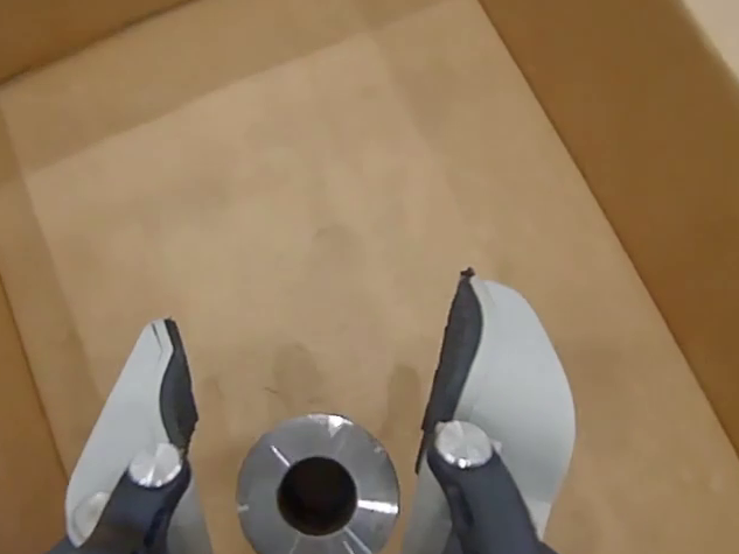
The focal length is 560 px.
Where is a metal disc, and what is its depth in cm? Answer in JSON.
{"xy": [315, 497], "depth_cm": 13.0}
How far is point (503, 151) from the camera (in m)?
0.194
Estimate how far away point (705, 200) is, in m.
0.148
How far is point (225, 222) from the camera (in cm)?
19.2
